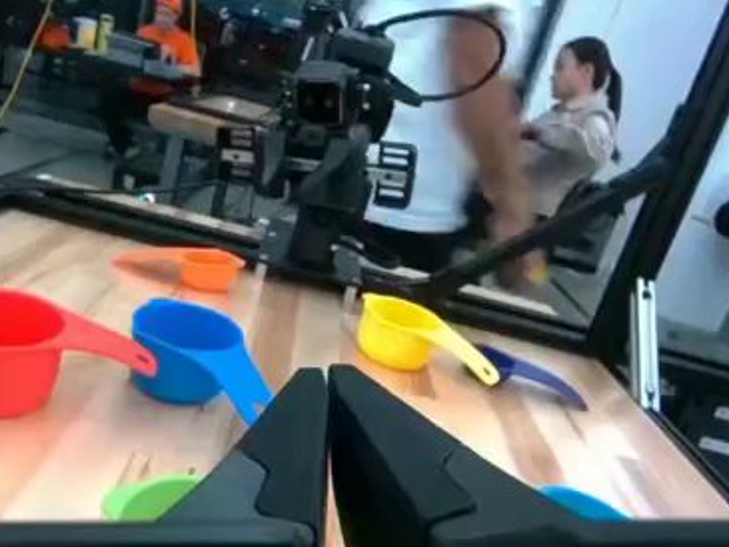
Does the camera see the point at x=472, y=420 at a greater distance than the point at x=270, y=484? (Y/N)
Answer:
Y
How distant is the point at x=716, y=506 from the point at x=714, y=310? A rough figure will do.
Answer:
4147 mm
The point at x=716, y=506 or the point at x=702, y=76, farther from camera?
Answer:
the point at x=702, y=76
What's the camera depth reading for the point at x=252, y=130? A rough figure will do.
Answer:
584 mm
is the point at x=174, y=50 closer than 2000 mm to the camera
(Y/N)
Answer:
N
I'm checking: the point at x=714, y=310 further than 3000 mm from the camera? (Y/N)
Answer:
Y
